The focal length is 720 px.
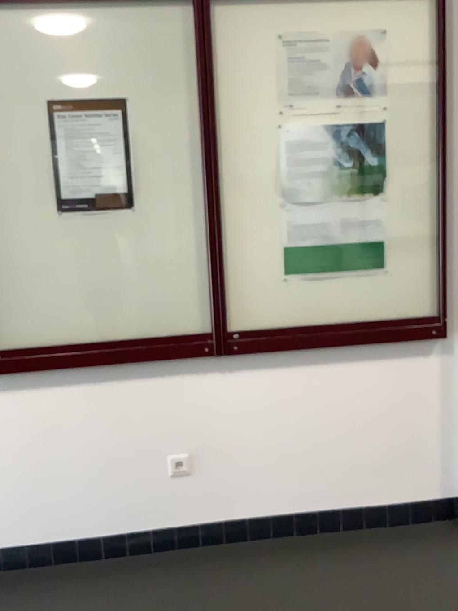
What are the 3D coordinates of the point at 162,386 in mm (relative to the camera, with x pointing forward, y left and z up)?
(2850, 262, -317)

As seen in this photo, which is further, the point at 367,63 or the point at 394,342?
the point at 394,342

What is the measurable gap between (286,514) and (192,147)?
5.02 ft

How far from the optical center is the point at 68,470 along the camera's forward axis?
284cm

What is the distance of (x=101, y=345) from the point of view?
276 cm

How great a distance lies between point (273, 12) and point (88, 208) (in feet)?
3.25

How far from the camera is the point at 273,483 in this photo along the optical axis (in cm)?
298

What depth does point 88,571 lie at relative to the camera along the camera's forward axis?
9.13 ft

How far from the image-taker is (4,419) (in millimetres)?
2768

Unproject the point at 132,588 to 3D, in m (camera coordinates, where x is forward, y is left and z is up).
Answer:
(2.67, 0.36, -1.04)

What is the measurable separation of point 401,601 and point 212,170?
5.47ft

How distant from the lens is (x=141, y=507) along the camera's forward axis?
114 inches

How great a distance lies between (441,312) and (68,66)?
1.72 m

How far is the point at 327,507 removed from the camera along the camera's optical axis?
9.93 feet

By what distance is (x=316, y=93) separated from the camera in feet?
8.94

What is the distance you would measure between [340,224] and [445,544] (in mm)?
1322

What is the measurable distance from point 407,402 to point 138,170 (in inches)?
56.6

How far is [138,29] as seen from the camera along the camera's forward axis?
260 centimetres

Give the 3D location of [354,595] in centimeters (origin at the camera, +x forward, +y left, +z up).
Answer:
(257, -44, -102)
